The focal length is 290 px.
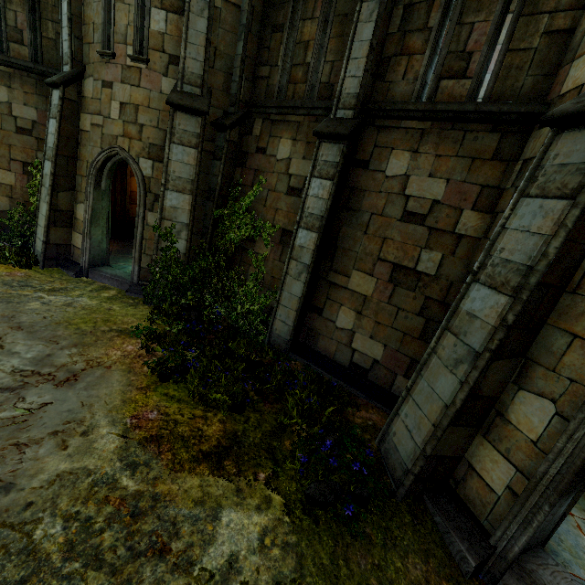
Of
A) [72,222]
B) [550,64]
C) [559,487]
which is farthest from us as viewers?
[72,222]

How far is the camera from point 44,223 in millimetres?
8930

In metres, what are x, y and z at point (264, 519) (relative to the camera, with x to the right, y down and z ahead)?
(-0.34, 2.76, 3.55)

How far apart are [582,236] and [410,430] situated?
129 inches

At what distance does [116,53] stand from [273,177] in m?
5.24

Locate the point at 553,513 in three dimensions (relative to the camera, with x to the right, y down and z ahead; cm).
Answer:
(308, 260, 345)

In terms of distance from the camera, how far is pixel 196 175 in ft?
25.8

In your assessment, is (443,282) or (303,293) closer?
(443,282)

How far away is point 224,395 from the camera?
519 cm

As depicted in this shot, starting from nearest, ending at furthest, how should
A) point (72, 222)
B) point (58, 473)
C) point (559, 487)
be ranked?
point (559, 487) → point (58, 473) → point (72, 222)

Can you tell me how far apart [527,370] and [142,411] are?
5547mm

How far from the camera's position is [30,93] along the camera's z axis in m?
9.61

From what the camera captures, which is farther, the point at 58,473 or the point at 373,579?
the point at 58,473

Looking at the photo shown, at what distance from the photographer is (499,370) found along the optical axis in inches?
149

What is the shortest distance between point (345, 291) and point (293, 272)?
4.21ft

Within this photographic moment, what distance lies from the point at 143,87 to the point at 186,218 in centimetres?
359

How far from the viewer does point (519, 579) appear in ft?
11.3

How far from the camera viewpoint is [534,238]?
3420 millimetres

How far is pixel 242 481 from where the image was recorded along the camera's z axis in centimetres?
394

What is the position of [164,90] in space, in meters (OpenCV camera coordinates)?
(-3.40, -5.37, 7.79)

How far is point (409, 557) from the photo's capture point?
12.0ft

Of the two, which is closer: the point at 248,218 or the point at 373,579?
the point at 373,579

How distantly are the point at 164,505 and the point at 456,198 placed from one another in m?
6.55
